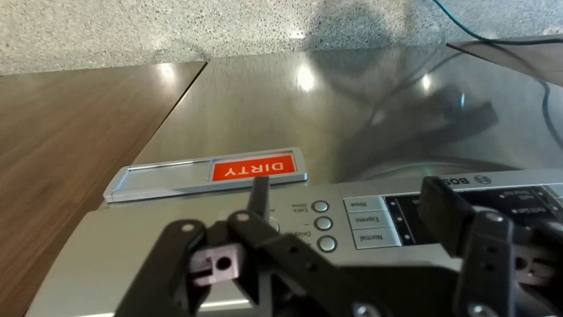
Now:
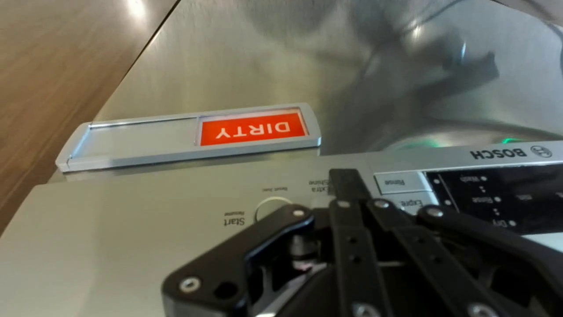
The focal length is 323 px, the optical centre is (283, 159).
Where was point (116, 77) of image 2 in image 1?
[149, 132]
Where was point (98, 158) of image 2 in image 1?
[134, 192]
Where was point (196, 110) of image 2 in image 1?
[211, 156]
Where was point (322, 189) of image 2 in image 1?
[301, 210]
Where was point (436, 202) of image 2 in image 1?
[390, 218]
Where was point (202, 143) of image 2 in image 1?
[213, 179]
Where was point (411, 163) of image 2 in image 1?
[375, 190]
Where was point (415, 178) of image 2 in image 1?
[375, 201]
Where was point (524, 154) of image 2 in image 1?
[467, 182]
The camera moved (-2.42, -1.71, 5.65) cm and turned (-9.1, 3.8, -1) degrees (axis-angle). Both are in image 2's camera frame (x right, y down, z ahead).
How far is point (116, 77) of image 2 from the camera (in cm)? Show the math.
Same point in image 1: (149, 132)
Lens distortion: small
Without the rotation = (149, 132) rotated by (9.1, -3.8, 1) degrees = (120, 75)
Parallax in x = 120 - 116 = 4 px, too small to triangulate
Depth by eye ≈ 34.8 cm
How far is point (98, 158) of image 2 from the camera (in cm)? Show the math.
Same point in image 1: (134, 192)
Lens distortion: small
Without the rotation = (134, 192) rotated by (9.1, -3.8, 1) degrees = (108, 138)
Parallax in y = 138 - 158 = -20 px
Pixels from centre = 138 - 159 = -21 px
Depth = (focal length × move down - pixels from centre × move ahead) / parallax = (323 × (-1.71) - (-21) × 5.65) / (-20) = (-552.33 - (-118.65)) / (-20) = -433.68 / (-20) = 21.7 cm
